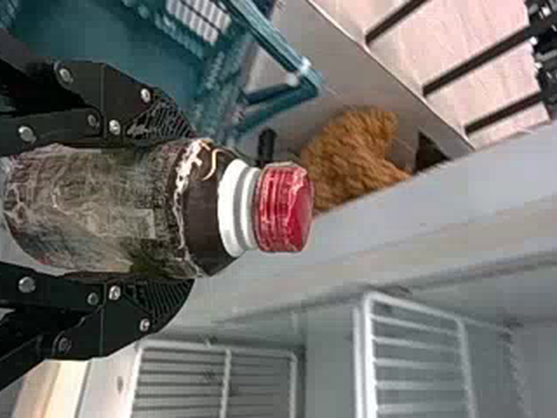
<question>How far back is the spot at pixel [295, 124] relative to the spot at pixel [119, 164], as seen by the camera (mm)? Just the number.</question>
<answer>1109</answer>
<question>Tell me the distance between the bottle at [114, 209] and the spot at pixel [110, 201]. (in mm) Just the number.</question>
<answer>4</answer>
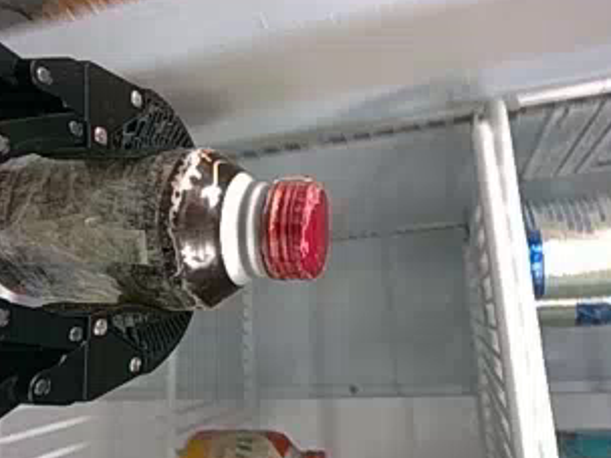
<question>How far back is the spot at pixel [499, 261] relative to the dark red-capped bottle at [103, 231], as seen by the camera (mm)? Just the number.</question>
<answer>26</answer>
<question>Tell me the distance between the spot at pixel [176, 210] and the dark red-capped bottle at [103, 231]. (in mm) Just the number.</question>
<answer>27</answer>
